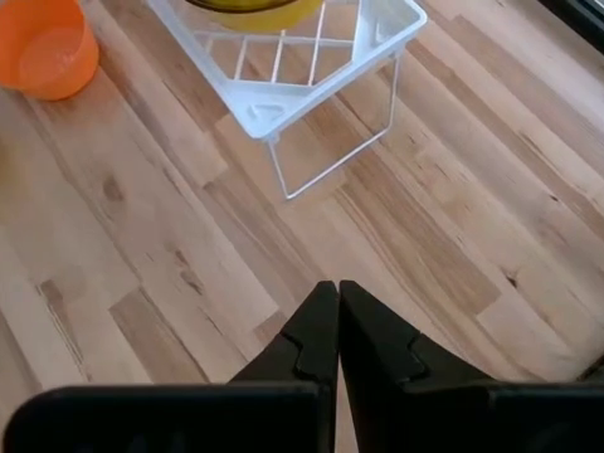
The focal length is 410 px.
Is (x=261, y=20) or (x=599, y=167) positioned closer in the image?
(x=261, y=20)

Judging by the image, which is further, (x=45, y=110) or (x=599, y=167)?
(x=45, y=110)

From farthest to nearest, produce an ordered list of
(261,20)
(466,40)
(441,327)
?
(466,40) → (441,327) → (261,20)

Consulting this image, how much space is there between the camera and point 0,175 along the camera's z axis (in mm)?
434

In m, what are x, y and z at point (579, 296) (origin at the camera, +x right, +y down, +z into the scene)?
(0.242, 0.061, 0.353)

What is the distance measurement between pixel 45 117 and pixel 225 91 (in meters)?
0.297

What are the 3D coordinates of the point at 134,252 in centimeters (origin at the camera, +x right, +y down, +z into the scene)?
(-16.5, 2.5, 40.0)

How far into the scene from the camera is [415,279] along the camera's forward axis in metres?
0.369

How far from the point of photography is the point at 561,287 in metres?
0.356

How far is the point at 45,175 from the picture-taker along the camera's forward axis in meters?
0.429

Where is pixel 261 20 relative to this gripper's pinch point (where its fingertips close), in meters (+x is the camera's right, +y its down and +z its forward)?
(-0.034, -0.133, 0.117)

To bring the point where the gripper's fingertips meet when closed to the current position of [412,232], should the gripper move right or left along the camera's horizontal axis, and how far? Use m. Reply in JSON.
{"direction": "right", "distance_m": 0.092}

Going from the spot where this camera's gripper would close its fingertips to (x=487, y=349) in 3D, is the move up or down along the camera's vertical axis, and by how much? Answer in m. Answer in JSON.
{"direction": "down", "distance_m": 0.087}

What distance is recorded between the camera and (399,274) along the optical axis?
37.2 centimetres

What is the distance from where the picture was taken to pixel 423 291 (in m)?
0.367

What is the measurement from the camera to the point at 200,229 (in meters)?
0.399

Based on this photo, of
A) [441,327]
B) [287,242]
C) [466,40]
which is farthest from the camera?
[466,40]

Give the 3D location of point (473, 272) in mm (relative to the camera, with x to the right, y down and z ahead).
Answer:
(155, 41, 366)

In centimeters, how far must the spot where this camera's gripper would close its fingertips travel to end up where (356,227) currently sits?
28.0

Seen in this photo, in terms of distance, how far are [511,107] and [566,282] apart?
0.571ft

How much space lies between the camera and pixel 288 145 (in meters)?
0.412

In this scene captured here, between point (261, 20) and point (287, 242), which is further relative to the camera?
point (287, 242)

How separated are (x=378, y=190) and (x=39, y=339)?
1.162 feet

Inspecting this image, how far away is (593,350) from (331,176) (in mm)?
273

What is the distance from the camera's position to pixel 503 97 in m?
0.402

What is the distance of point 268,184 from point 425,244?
16.1 centimetres

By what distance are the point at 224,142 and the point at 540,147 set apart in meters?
0.309
